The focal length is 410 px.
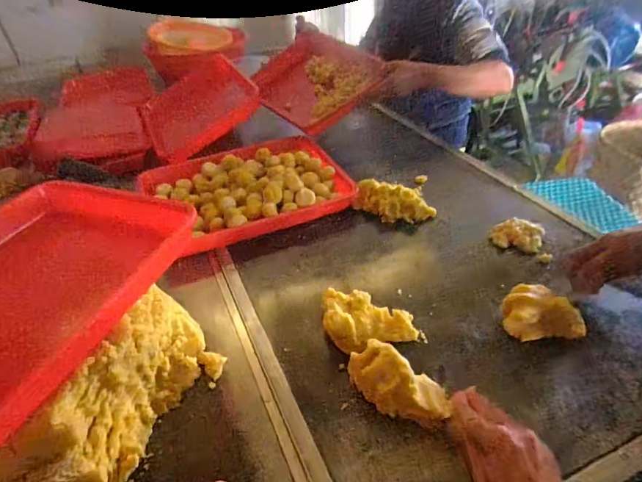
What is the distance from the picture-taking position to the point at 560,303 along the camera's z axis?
0.58 metres

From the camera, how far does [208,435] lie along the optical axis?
1.599ft

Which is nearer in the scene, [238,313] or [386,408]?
[386,408]

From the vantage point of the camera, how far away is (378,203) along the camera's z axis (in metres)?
0.77

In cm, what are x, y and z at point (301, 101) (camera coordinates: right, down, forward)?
(-5.2, -36.3, 105.7)

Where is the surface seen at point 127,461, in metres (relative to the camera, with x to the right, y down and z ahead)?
(-0.203, 0.230, 0.414)

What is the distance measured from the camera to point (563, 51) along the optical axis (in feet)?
5.72

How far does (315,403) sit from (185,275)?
31.9cm

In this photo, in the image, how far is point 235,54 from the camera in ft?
4.63

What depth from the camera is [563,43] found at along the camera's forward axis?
5.633 ft

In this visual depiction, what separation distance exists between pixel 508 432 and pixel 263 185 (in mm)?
559

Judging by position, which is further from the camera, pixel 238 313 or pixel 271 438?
pixel 238 313

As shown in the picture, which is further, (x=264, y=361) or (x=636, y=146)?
(x=636, y=146)

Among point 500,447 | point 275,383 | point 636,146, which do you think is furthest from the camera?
point 636,146

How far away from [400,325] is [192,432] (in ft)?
0.99

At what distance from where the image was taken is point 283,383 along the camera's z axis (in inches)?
20.57

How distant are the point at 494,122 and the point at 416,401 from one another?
191.3cm

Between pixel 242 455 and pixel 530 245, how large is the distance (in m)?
0.55

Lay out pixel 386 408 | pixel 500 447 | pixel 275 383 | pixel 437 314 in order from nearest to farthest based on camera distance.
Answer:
pixel 500 447, pixel 386 408, pixel 275 383, pixel 437 314

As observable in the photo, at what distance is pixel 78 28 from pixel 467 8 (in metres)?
1.57

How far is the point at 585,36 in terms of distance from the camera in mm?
1694

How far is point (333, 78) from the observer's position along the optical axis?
41.35 inches

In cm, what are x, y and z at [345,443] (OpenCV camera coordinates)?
(2.7, 23.0, 46.7)
